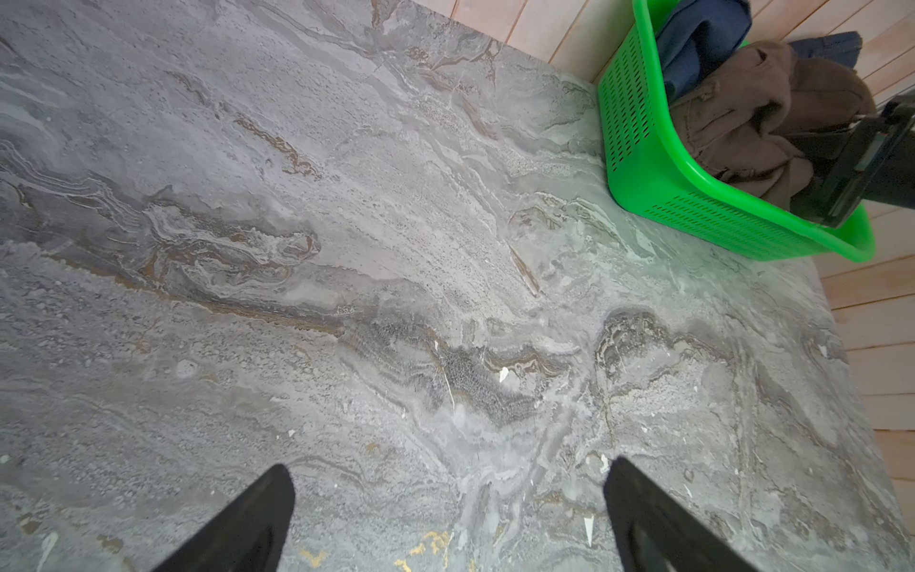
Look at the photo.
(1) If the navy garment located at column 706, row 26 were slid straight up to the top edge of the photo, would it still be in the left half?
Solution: no
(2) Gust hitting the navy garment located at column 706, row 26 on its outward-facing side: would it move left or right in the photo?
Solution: left
